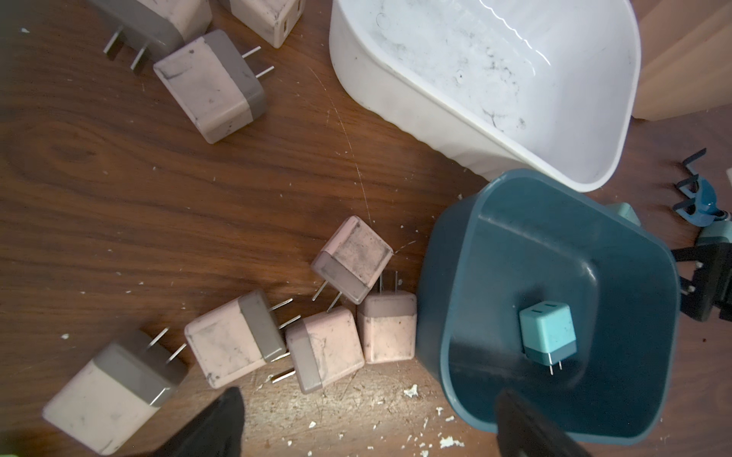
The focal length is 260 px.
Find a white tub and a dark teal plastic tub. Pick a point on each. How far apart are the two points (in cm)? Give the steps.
White tub: at (507, 81), depth ≈ 24.6 cm
Dark teal plastic tub: at (527, 243), depth ≈ 25.4 cm
Gap across the image ≈ 14.8 cm
Depth gap = 25.4 - 24.6 = 0.8 cm
Straight-line distance = sqrt(gap across the image^2 + depth gap^2) = sqrt(14.8^2 + 0.8^2) = 14.8 cm
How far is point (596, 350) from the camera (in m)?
0.27
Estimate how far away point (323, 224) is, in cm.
19.3
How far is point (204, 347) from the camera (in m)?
0.15
